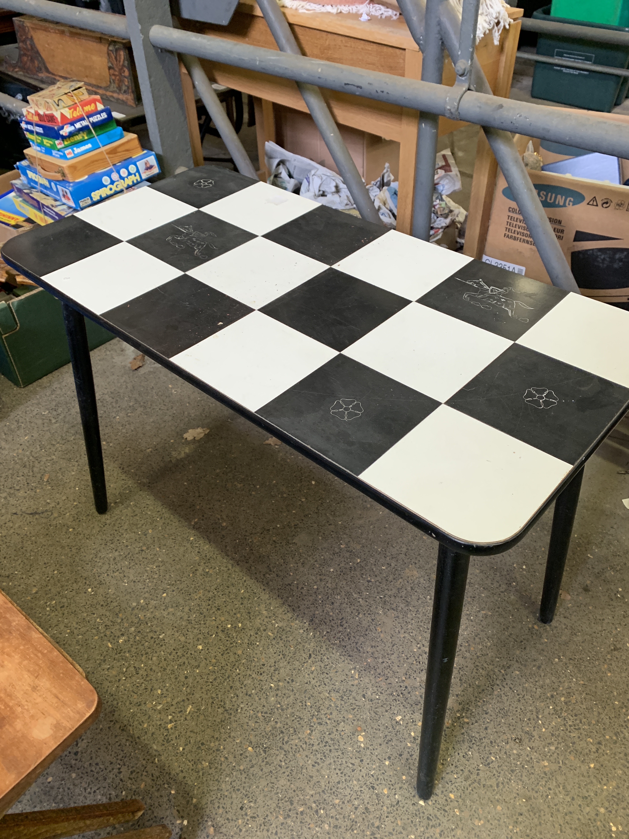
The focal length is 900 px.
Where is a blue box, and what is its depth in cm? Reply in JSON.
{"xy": [94, 181], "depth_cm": 265.3}
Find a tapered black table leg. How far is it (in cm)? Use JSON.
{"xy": [439, 660], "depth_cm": 154.3}
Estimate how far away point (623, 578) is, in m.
2.091
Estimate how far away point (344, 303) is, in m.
1.734
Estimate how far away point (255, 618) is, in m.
2.046
